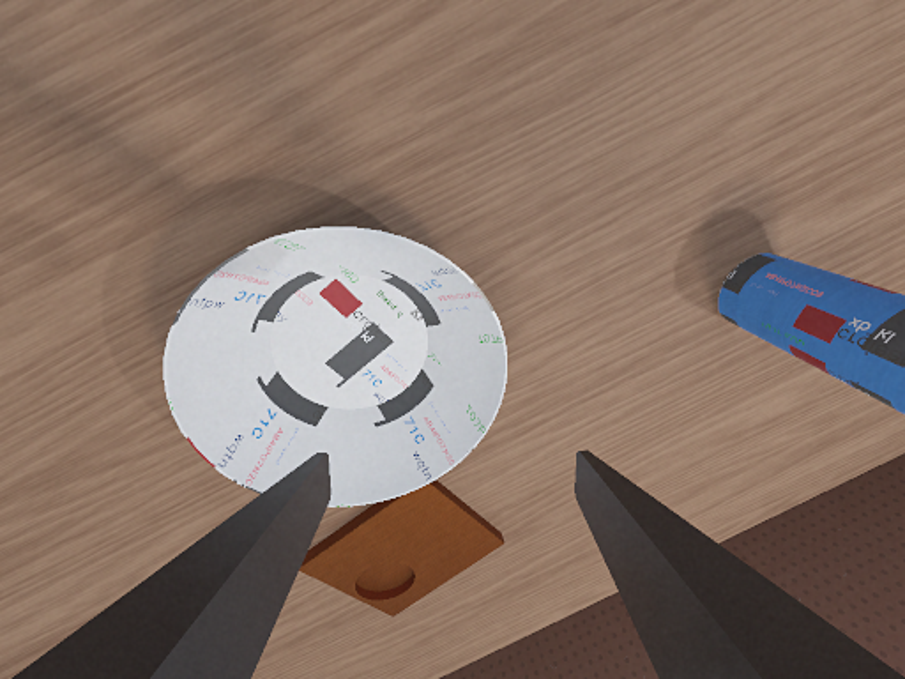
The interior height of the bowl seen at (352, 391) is 5 centimeters.
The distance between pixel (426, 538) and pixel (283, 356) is 20 centimeters.
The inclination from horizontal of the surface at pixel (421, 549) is 0°.
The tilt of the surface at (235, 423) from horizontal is 53°.
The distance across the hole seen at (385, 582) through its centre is 5 centimeters.
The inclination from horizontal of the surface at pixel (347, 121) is 0°.
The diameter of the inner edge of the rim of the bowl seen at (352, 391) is 16 centimeters.
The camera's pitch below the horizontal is 60°.
